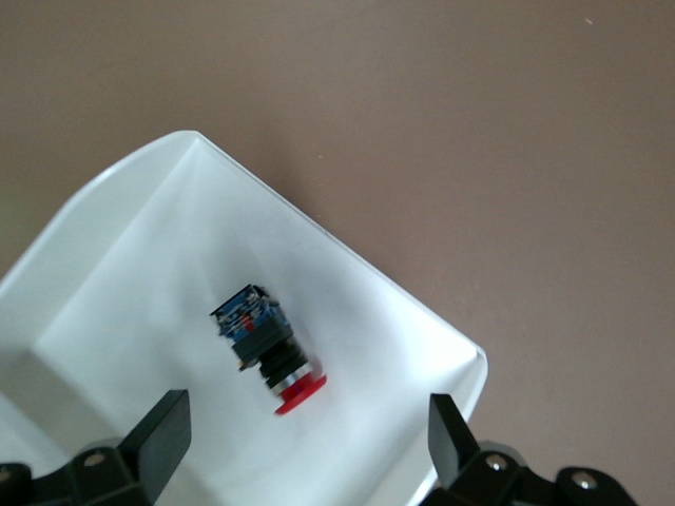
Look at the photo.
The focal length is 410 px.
Point to a button, then give the depth in cm. If something is missing from the image, reply "none".
=> x=264, y=353, 26 cm
